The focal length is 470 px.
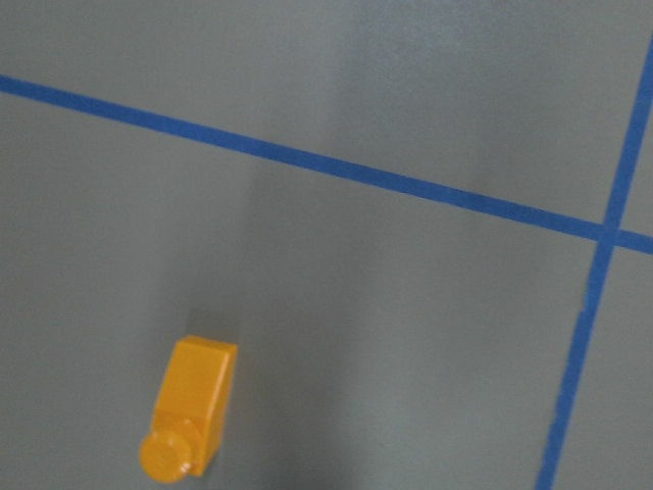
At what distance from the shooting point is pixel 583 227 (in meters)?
0.274

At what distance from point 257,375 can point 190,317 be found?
5.3 centimetres

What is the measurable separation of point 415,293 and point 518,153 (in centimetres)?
10.1

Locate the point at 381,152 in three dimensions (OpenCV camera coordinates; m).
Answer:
(0.031, -0.054, 0.278)

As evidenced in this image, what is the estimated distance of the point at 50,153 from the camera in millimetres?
287

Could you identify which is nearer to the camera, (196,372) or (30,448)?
(196,372)

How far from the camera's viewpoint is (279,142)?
281 mm

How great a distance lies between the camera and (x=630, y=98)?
0.891ft

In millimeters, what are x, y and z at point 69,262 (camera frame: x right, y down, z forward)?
(-157, 12, 288)

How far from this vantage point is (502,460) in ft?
0.910

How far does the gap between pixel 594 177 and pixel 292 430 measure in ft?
0.759

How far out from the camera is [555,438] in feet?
0.905

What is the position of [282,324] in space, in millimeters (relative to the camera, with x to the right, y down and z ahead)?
(-27, 48, 282)

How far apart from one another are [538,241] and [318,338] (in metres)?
0.141

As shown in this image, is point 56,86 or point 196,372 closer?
point 196,372

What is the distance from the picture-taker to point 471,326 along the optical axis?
0.910 feet

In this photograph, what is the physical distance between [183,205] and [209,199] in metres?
0.017

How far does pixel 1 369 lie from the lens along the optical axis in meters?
0.290

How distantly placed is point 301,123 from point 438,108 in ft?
0.265

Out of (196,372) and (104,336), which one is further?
(104,336)

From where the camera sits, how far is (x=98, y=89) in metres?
0.286
